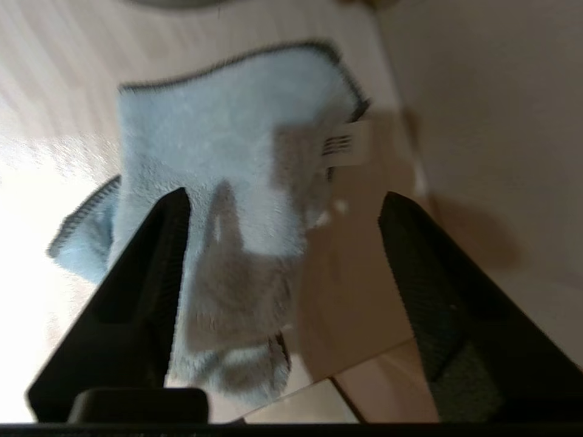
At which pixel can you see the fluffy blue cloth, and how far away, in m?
<229, 182>, 0.17 meters

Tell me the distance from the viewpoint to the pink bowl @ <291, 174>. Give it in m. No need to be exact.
I'd need a view that shows the pink bowl, and this one doesn't.

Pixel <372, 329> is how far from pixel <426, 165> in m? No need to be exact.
Around 0.10 meters.

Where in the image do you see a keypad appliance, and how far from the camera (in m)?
There isn't a keypad appliance in this view.

